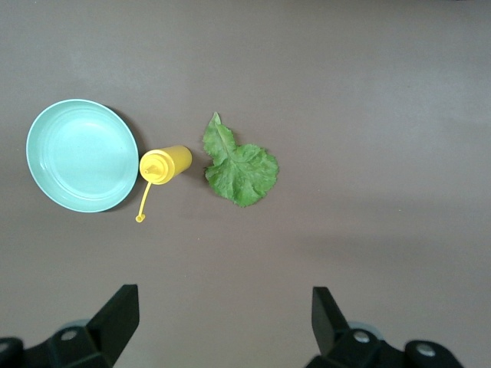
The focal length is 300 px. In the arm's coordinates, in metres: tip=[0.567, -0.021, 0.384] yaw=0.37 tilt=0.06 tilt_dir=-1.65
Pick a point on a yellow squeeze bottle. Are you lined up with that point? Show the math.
Yellow squeeze bottle: pixel (163, 164)
Spot straight below the gripper: (244, 183)
Offset right in the image ~ -0.103 m
Offset up in the image ~ 0.049 m
Image right, in the arm's axes = (cos(yaw), sin(yaw)) = (cos(0.37), sin(0.37)) = (0.932, 0.362)
Image up, in the arm's axes = (-sin(yaw), cos(yaw)) = (-0.362, 0.932)
Move = offset right * image right + offset up * image up = -0.103 * (0.932, 0.362) + 0.049 * (-0.362, 0.932) = (-0.114, 0.008) m
New position = tip + move = (0.567, -0.021) + (-0.114, 0.008) = (0.453, -0.013) m
Length of the move = sqrt((-0.114)**2 + 0.008**2) = 0.114 m
Lined up (within 0.02 m)? 0.114 >= 0.02, so no
